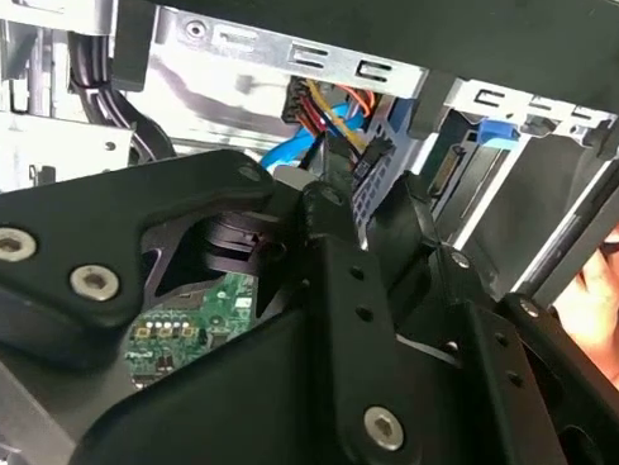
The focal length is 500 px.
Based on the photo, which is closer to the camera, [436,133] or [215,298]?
[436,133]

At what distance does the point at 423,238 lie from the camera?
133mm

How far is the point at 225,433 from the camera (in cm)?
6.3

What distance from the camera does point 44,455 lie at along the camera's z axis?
64 millimetres

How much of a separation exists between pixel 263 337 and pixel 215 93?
278mm

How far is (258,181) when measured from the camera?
111 millimetres

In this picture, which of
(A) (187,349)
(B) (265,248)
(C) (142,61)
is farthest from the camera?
(A) (187,349)

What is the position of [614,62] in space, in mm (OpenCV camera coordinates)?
(108, -60, 169)

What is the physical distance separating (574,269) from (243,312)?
287 mm

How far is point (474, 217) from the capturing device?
0.233 meters

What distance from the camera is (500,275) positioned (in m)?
0.279

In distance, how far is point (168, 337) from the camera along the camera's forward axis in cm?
44.9

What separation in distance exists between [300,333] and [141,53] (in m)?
0.095

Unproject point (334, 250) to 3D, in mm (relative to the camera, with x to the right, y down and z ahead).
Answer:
(5, 3, 94)

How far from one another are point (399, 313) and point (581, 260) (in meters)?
0.167

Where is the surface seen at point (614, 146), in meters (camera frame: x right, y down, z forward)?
(0.129, -0.036, 0.204)

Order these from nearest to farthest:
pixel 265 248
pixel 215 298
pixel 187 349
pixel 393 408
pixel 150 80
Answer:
1. pixel 393 408
2. pixel 265 248
3. pixel 150 80
4. pixel 215 298
5. pixel 187 349

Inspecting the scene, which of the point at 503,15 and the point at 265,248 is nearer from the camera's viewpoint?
the point at 265,248

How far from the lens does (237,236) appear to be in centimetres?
11.0

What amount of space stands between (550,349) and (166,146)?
0.541ft

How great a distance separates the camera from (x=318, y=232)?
104mm

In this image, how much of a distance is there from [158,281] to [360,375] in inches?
1.81

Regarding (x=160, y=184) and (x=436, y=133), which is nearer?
(x=160, y=184)
